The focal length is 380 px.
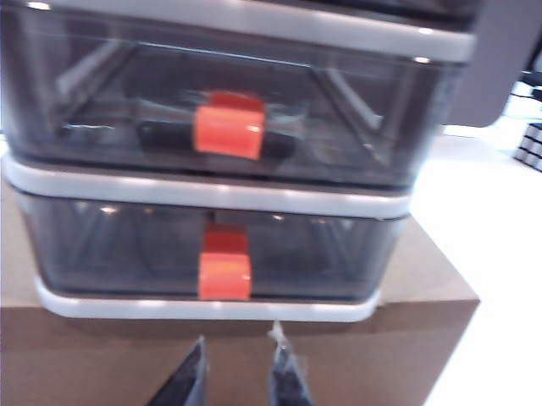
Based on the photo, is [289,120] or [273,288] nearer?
[289,120]

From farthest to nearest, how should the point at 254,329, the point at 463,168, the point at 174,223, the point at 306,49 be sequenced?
the point at 463,168
the point at 254,329
the point at 174,223
the point at 306,49

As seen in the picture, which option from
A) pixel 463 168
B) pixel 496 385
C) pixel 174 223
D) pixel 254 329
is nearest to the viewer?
pixel 174 223

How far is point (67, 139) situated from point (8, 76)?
2.1 centimetres

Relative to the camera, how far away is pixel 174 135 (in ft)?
0.373

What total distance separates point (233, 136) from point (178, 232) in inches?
1.86

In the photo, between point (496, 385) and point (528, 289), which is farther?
point (528, 289)

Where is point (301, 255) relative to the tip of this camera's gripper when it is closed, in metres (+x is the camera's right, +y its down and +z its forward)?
(0.018, -0.019, 0.047)

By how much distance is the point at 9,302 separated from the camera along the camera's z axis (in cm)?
14.0

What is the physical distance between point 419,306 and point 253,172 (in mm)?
104

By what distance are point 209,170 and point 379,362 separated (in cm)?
13.1

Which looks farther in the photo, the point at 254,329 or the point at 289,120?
the point at 254,329

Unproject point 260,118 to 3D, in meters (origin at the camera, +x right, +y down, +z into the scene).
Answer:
(-0.005, -0.023, 0.103)

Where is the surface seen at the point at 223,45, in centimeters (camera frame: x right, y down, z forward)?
(-1.4, -4.2, 10.1)

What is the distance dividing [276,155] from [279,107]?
15 millimetres

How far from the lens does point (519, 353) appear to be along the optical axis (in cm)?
27.8

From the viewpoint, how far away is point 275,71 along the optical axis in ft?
0.350

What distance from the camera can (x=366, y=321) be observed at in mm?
170

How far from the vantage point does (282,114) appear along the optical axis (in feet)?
0.375

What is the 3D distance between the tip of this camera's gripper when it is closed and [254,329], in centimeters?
6.8

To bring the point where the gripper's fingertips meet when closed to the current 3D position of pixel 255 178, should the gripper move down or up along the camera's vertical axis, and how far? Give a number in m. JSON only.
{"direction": "up", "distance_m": 0.046}

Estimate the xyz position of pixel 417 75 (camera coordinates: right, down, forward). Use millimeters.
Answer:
(40, -37, 111)

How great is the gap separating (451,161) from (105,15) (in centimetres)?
60.3

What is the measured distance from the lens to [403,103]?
4.57 inches

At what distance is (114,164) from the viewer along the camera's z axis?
11.6 cm

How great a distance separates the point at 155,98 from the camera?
108mm

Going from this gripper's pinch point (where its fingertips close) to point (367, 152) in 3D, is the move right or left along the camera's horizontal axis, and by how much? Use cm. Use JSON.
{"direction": "right", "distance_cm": 3.8}
